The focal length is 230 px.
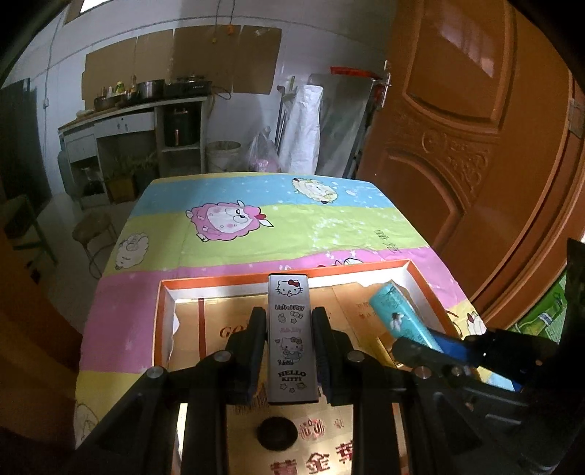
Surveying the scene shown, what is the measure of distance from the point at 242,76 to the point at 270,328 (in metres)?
1.998

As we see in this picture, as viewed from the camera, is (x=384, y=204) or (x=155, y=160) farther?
(x=155, y=160)

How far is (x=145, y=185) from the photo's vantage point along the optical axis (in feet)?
4.623

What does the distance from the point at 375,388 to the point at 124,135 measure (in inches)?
73.75

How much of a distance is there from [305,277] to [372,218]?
0.313 metres

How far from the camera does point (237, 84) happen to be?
1.419 meters

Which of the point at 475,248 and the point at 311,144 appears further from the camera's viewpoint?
the point at 311,144

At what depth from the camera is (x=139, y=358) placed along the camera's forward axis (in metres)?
0.158

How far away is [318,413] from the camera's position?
5.92 inches

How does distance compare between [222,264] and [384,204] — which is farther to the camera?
[384,204]

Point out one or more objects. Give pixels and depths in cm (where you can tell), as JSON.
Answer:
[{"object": "shallow cardboard tray", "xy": [166, 303], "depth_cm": 19.0}, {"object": "door", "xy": [472, 121]}, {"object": "brushed-metal tin", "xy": [288, 338], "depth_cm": 11.2}]

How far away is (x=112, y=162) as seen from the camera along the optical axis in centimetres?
120.4

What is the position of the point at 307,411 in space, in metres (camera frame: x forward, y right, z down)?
(0.150, 0.014, 0.128)

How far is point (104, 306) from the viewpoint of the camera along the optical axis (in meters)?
0.184

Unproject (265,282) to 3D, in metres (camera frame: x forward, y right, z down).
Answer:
(0.226, -0.024, 0.028)

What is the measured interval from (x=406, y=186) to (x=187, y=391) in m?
0.888

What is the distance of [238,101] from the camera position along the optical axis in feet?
4.954

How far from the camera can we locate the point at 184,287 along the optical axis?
20.2 centimetres
